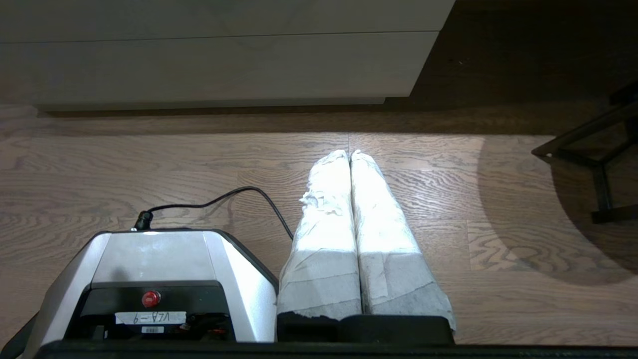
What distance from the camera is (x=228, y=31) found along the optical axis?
0.573 meters

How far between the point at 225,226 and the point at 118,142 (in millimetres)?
412

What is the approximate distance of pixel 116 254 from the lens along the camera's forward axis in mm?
596

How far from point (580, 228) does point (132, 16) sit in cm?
109.4

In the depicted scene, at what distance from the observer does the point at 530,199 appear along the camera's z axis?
2.734 feet

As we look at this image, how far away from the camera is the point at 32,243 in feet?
2.883

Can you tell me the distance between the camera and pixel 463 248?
814 mm

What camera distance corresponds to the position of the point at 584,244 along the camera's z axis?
0.803 m

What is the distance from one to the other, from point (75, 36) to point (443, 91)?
2.843 ft

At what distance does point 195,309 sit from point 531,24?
116.3cm

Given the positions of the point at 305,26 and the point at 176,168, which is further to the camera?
the point at 176,168

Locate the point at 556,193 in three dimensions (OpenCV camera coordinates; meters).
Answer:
(0.622, 0.038, 0.833)

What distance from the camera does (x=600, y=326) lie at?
2.483 ft

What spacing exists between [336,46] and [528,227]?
2.169 feet

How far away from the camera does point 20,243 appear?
881 millimetres

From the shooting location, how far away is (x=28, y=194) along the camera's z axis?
91.1 centimetres

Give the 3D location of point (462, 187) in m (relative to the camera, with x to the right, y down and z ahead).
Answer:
(0.382, 0.023, 0.849)

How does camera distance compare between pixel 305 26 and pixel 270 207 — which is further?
pixel 270 207

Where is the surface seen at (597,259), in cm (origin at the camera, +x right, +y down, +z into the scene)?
(69.8, 20.0, 79.2)

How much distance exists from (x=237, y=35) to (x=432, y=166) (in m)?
0.581

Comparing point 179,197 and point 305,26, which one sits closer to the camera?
point 305,26
